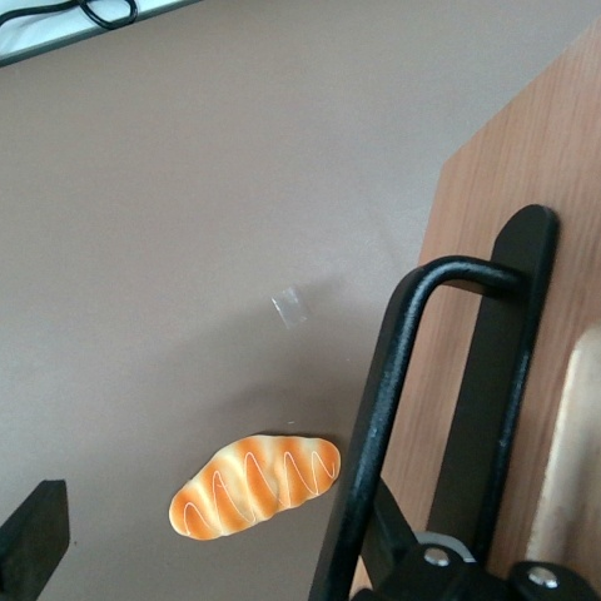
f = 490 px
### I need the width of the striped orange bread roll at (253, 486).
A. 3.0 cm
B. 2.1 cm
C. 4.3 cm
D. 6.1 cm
D

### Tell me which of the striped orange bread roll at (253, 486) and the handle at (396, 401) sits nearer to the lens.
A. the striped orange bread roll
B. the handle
B

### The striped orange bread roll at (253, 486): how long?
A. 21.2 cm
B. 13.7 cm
B

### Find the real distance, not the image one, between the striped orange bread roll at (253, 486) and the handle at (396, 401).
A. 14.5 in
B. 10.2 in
B

